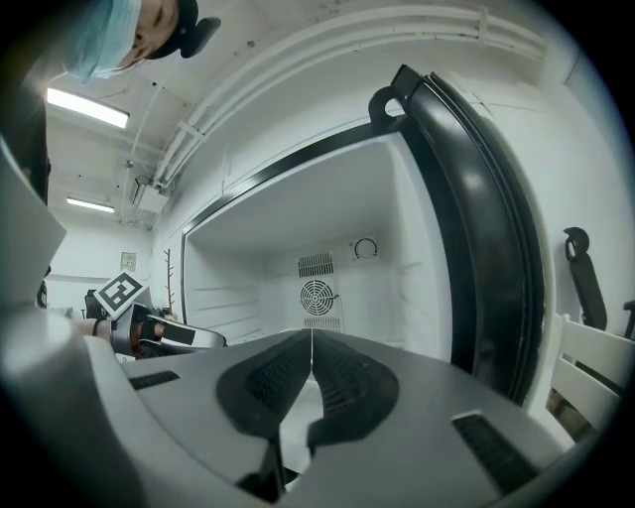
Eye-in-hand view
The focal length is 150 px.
The spot at [179, 227] or the spot at [244, 267]: which one is nearer the camera?
=> the spot at [244, 267]
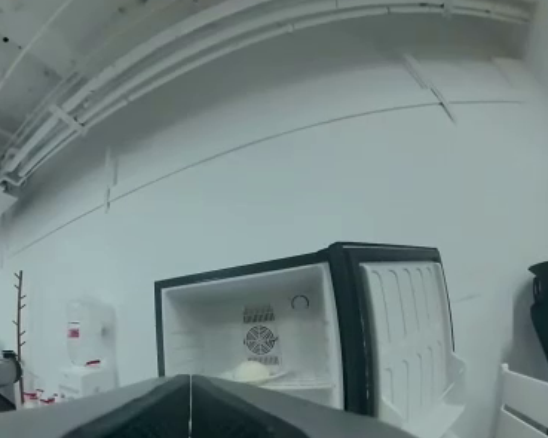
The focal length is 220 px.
The spot at [146, 251] or the spot at [374, 327]: which one is nearer the camera?
=> the spot at [374, 327]
